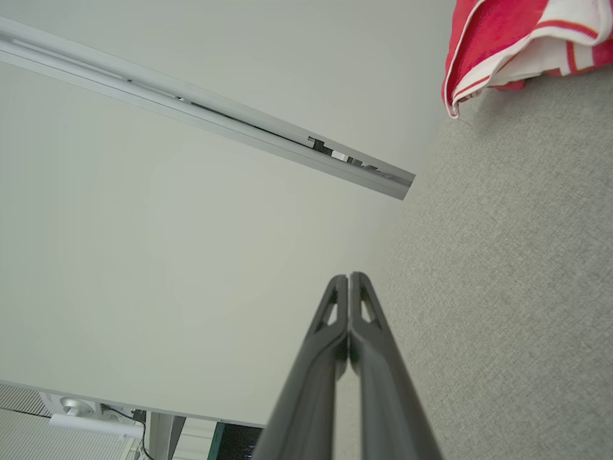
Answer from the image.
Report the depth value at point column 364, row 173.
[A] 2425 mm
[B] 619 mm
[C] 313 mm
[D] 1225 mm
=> [B]
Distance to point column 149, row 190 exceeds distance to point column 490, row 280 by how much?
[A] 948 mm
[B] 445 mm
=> [B]
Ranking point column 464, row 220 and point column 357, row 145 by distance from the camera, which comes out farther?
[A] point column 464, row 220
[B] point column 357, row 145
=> [B]
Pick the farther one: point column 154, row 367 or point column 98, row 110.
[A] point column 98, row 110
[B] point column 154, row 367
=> [B]
